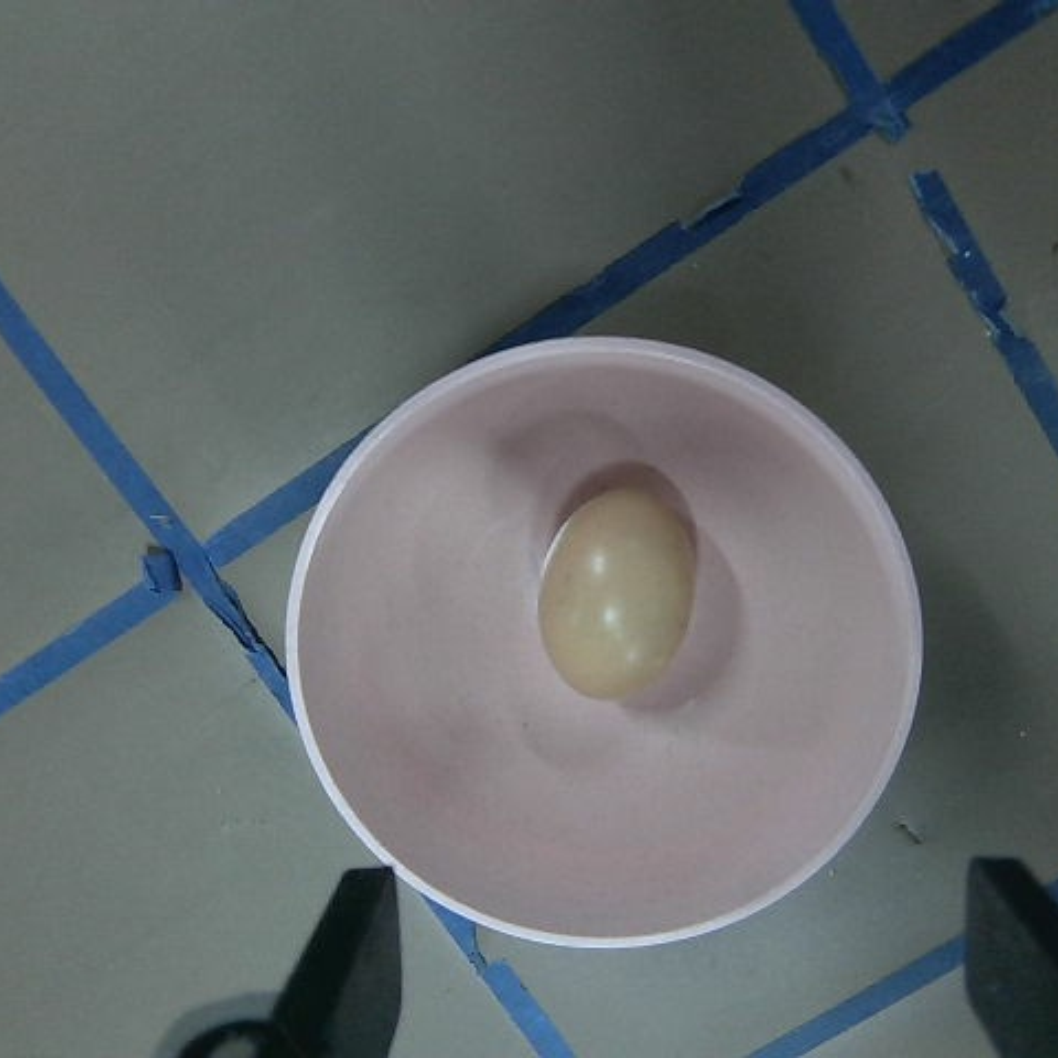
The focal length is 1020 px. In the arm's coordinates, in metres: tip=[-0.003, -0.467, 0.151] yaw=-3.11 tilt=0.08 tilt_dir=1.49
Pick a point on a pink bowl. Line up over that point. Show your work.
Pink bowl: at (563, 816)
Where the gripper would land: (648, 674)
Gap right in the picture ≈ -0.023 m
Gap up in the picture ≈ -0.044 m
Picture right, in the arm's axes = (cos(yaw), sin(yaw)) = (cos(-3.11), sin(-3.11)) = (-1.000, -0.032)
Picture up, in the arm's axes = (-sin(yaw), cos(yaw)) = (0.032, -1.000)
Move = gap right × picture right + gap up × picture up = -0.023 × (-1.000, -0.032) + (-0.044) × (0.032, -1.000) = (0.022, 0.045) m
Target = tip + move = (-0.003, -0.467) + (0.022, 0.045) = (0.019, -0.422) m
Distance to move = √(0.022² + 0.045²) = 0.050 m
Already lined up (within 0.02 m)? 0.050 ≥ 0.02, so no
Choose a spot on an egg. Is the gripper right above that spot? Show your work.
Egg: at (618, 571)
Where the gripper would land: (648, 674)
Gap right in the picture ≈ -0.007 m
Gap up in the picture ≈ 0.027 m
Picture right, in the arm's axes = (cos(yaw), sin(yaw)) = (cos(-3.11), sin(-3.11)) = (-1.000, -0.032)
Picture up, in the arm's axes = (-sin(yaw), cos(yaw)) = (0.032, -1.000)
Move = gap right × picture right + gap up × picture up = -0.007 × (-1.000, -0.032) + 0.027 × (0.032, -1.000) = (0.008, -0.027) m
Target = tip + move = (-0.003, -0.467) + (0.008, -0.027) = (0.005, -0.494) m
Distance to move = √(0.008² + (-0.027)²) = 0.028 m
Lined up (within 0.02 m)? 0.028 ≥ 0.02, so no
